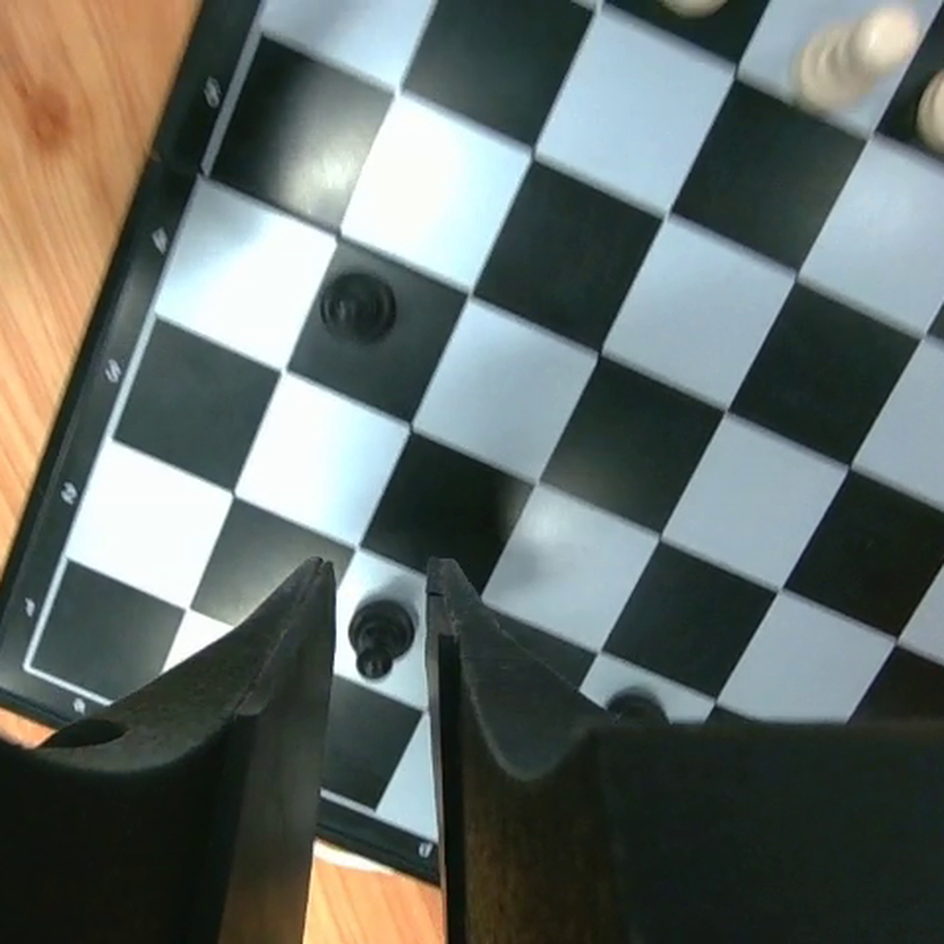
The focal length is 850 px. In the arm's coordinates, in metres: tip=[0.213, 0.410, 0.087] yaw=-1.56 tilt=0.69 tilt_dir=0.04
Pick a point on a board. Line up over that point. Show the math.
Board: pixel (799, 404)
Where the gripper would land: (393, 514)
Offset right in the image ≈ 0.090 m
Offset up in the image ≈ 0.026 m
Image right, in the arm's axes = (cos(yaw), sin(yaw)) = (cos(-1.56), sin(-1.56)) = (0.011, -1.000)
Image up, in the arm's axes = (-sin(yaw), cos(yaw)) = (1.000, 0.011)
Move = offset right * image right + offset up * image up = 0.090 * (0.011, -1.000) + 0.026 * (1.000, 0.011) = (0.027, -0.090) m
New position = tip + move = (0.213, 0.410) + (0.027, -0.090) = (0.240, 0.320) m
Distance to move = sqrt(0.027^2 + (-0.090)^2) = 0.094 m
Lined up to begin with (within 0.02 m)? 0.094 >= 0.02, so no
